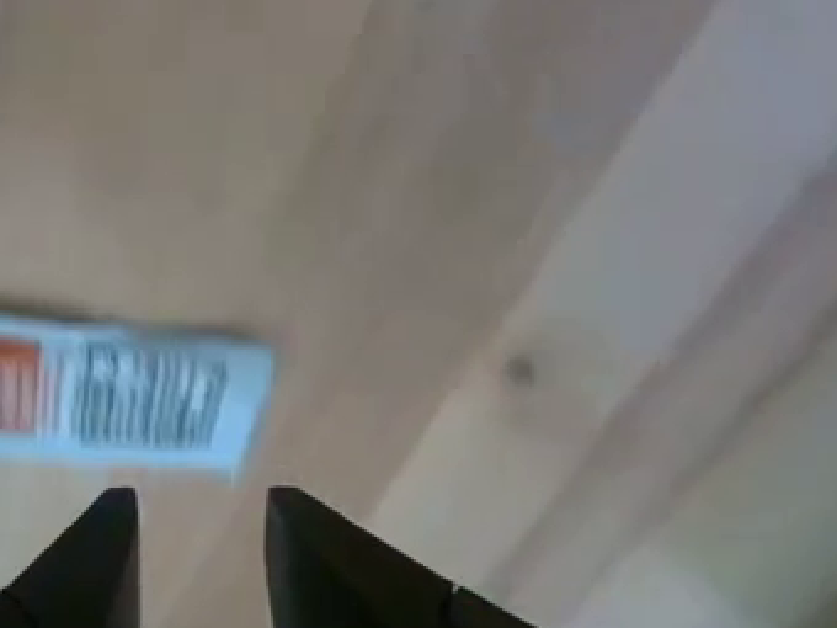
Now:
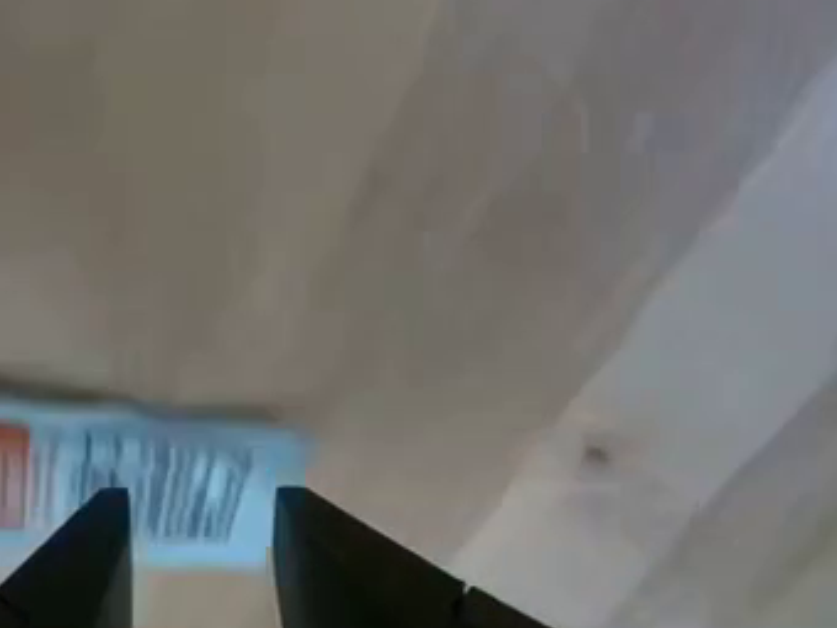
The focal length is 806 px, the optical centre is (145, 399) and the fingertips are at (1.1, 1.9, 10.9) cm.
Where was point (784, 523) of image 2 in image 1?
[682, 432]
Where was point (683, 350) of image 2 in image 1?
[591, 276]
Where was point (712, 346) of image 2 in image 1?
[616, 272]
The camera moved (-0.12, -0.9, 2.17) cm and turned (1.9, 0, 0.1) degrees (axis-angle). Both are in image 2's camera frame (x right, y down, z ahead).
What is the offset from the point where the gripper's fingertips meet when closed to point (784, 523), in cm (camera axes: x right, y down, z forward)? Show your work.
In image 1: (682, 432)
Lens distortion: small
Without the rotation = (682, 432) rotated by (-1.9, 0, -0.1) degrees = (683, 458)
Disparity in x = 683 − 784 = -101 px
Pixels from centre = 683 − 145 = 538 px
Depth = (focal length × move right − pixels from centre × move ahead) ÷ disparity = (806 × (-0.12) − 538 × 2.17) ÷ (-101) = (-96.72 − 1167.46) ÷ (-101) = -1264.18 ÷ (-101) = 12.5 cm
Right of the camera = (x − centre x) × depth ÷ focal length = (784 − 145) × 12.5 ÷ 806 = 9.9 cm
Down from the camera = (y − centre y) × depth ÷ focal length = (523 − 399) × 12.5 ÷ 806 = 1.9 cm
From the fingertips = (right, down, depth) − fingertips = (9.9, 1.9, 12.5) − (1.1, 1.9, 10.9) = (8.8, 0.0, 1.6) cm
If I closed now, would that point be between the fingertips? no
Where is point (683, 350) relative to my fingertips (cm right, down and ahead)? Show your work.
In image 1: (591, 276)
Lens distortion: small
Without the rotation = (591, 276) rotated by (-1.9, 0, -0.1) degrees = (589, 302)
Disparity in x = 589 − 683 = -94 px
Pixels from centre = 589 − 145 = 444 px
Depth = (focal length × move right − pixels from centre × move ahead) ÷ disparity = (806 × (-0.12) − 444 × 2.17) ÷ (-94) = (-96.72 − 963.48) ÷ (-94) = -1060.2 ÷ (-94) = 11.3 cm
Right of the camera = (x − centre x) × depth ÷ focal length = (683 − 145) × 11.3 ÷ 806 = 7.5 cm
Down from the camera = (y − centre y) × depth ÷ focal length = (350 − 399) × 11.3 ÷ 806 = -0.7 cm
From the fingertips = (right, down, depth) − fingertips = (7.5, -0.7, 11.3) − (1.1, 1.9, 10.9) = (6.4, -2.6, 0.4) cm
If I closed now, would that point be between the fingertips? no
